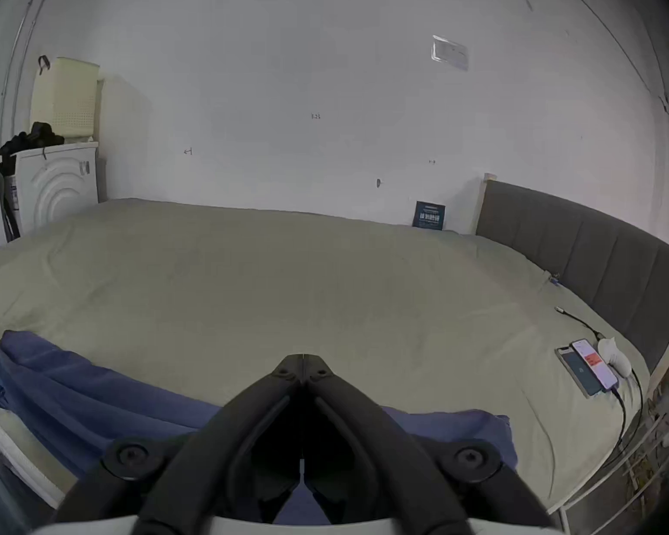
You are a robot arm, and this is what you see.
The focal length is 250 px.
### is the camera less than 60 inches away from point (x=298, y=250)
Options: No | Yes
Yes

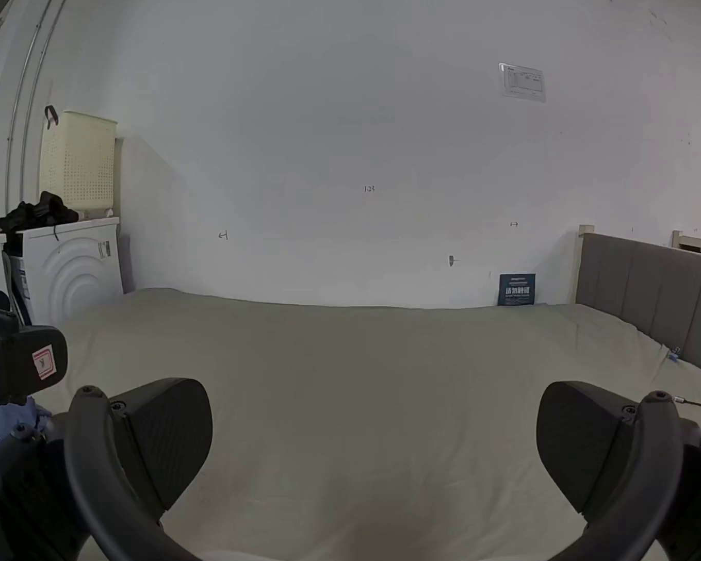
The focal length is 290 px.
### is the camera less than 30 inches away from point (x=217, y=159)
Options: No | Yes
No

